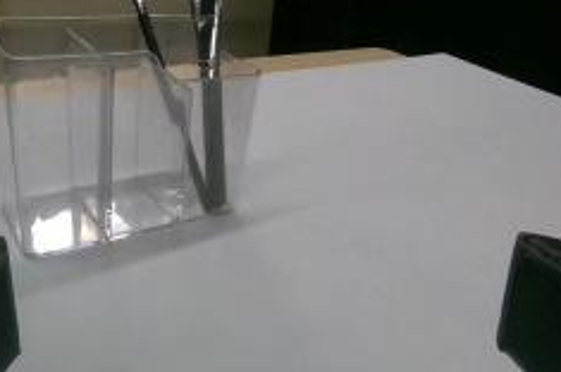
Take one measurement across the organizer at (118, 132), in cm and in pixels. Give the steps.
Actual span ≈ 11.3 cm
Edge pixels: (115, 18), (140, 231)
Span in the image = √((140 - 115)² + (231 - 18)²) = 214 px
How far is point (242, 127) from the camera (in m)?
0.278
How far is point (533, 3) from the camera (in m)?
1.050
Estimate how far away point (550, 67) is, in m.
1.046
